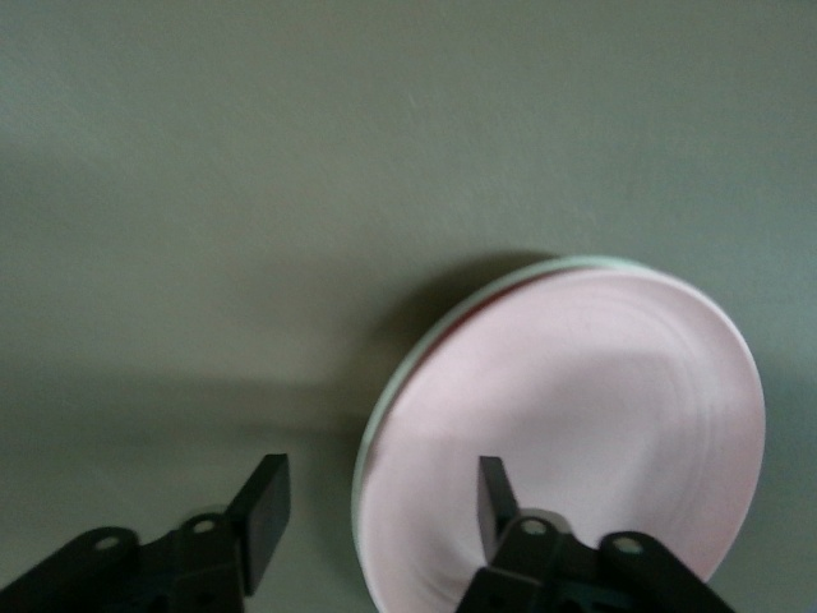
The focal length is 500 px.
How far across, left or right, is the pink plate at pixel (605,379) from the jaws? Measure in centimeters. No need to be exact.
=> right by 9 cm
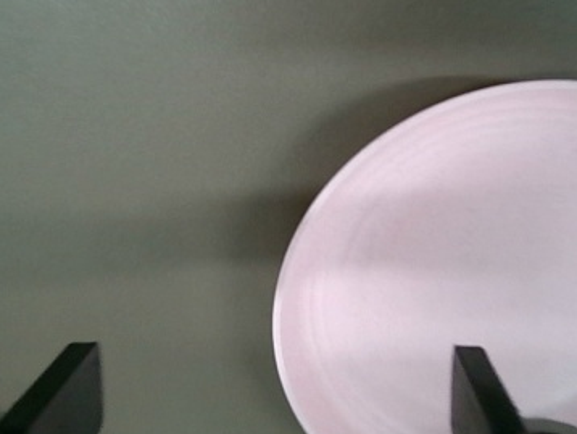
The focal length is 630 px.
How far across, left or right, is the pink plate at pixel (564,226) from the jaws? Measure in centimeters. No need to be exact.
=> right by 11 cm
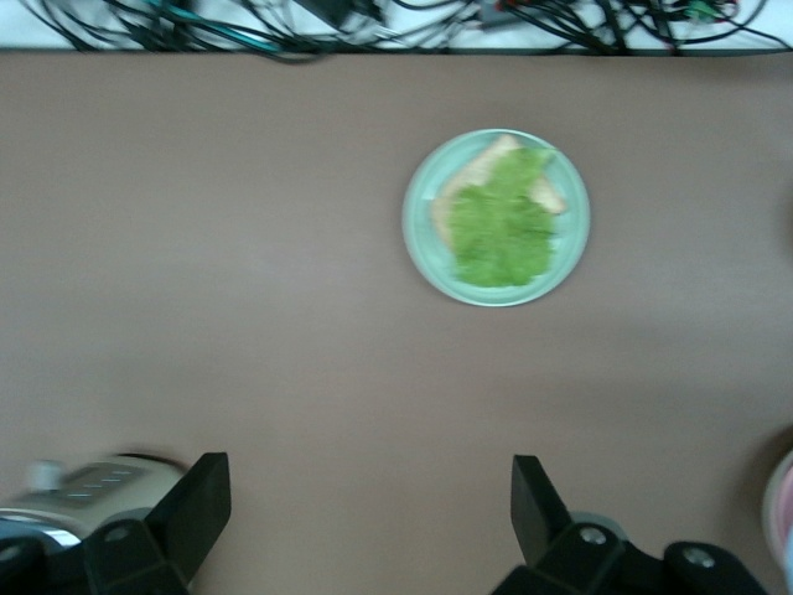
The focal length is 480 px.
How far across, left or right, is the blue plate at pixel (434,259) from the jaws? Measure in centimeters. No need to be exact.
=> right by 5 cm
